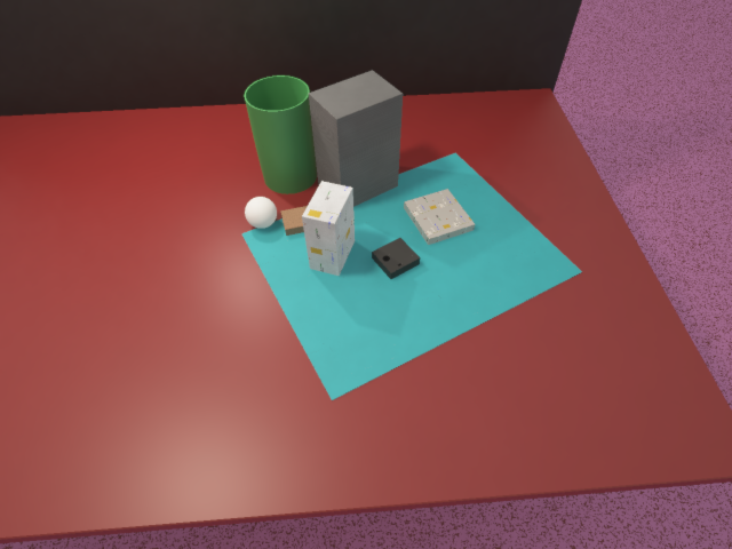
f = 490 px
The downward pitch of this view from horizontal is 52°.
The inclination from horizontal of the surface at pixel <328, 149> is 90°.
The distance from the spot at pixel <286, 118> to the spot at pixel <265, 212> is 193 mm.
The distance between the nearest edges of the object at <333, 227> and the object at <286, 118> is 150 mm.
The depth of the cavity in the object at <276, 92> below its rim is 217 mm.
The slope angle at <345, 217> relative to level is 90°.
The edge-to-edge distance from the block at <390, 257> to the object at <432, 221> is 47 mm.
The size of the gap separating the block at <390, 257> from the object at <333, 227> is 49 mm.
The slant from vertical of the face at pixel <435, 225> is 90°.
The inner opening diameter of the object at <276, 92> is 126 mm.
